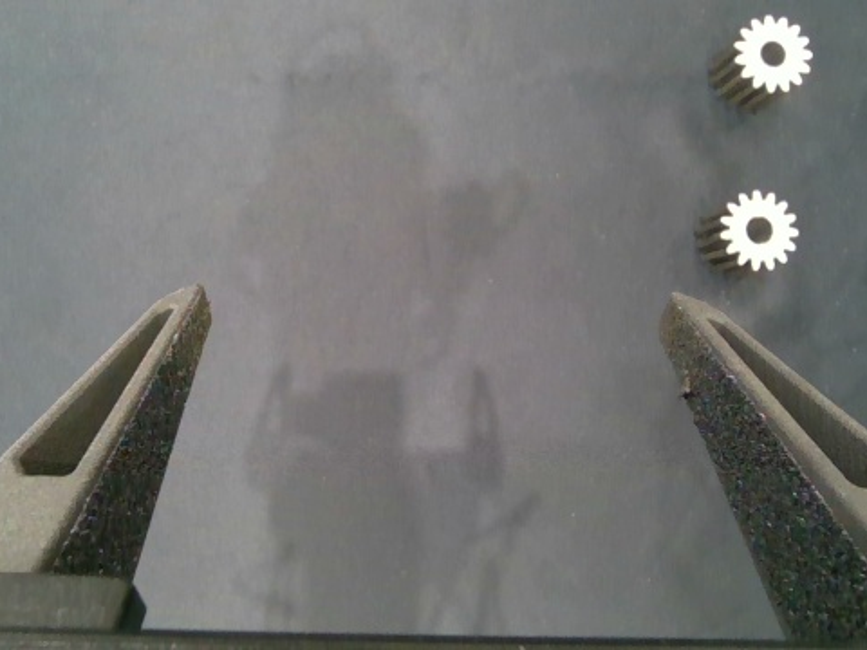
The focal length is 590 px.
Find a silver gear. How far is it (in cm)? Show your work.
Pixel: (745, 237)
Opposite edges: (746, 195), (746, 266)
Apparent span = 266 - 195 = 71 px
Actual span ≈ 3.7 cm
Depth = focal length · actual span / apparent span = 590 · 3.7 / 71 = 30.7 cm
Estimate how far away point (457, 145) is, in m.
0.324
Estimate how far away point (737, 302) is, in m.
0.325
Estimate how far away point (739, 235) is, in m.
0.303
